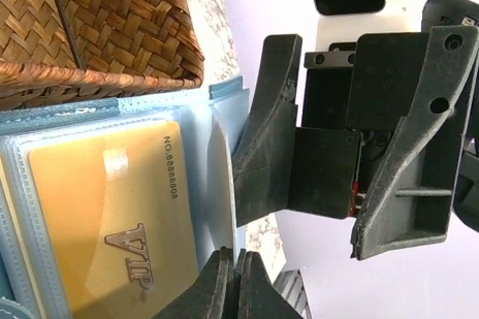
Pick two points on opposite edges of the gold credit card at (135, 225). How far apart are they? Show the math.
Actual span: about 5.1 cm
Edge pixels: (50, 240), (190, 217)
Span in pixels = sqrt((190 - 50)^2 + (240 - 217)^2) = 142 px
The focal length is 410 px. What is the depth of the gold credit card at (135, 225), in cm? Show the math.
Depth = focal length * actual span / span in pixels = 410 * 5.1 / 142 = 14.7 cm
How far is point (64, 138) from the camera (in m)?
0.12
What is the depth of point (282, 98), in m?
0.20
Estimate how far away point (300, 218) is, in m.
0.66
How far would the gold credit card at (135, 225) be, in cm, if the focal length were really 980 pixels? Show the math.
Depth = focal length * actual span / span in pixels = 980 * 5.1 / 142 = 35.2 cm
